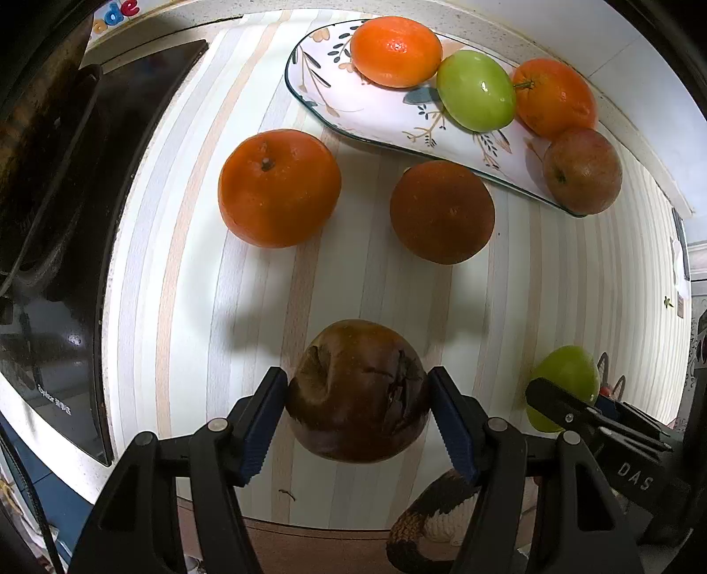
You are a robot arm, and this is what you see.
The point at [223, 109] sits 0.148 m from the camera.
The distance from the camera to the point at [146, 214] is 0.140 m.
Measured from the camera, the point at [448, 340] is 0.158 m away.
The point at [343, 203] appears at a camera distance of 0.155 m.
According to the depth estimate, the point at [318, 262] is 0.152 m from the camera.
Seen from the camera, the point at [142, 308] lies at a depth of 0.137 m.
